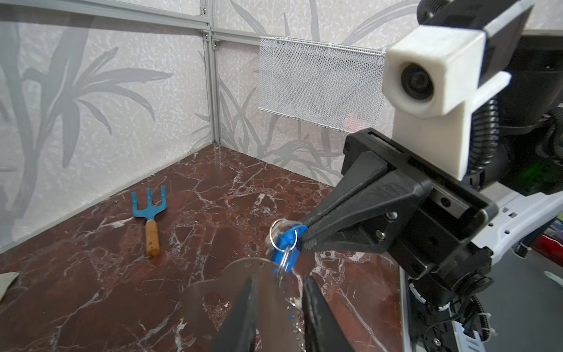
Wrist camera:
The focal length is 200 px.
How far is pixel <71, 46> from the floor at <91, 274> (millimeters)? 433 millimeters
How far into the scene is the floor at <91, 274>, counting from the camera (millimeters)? 358 millimeters
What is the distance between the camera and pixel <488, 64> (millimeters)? 87 millimeters
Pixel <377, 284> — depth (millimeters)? 410 millimeters
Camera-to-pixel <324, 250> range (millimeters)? 140 millimeters
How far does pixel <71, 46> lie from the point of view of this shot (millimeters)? 411 millimeters
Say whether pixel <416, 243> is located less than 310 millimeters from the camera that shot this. yep
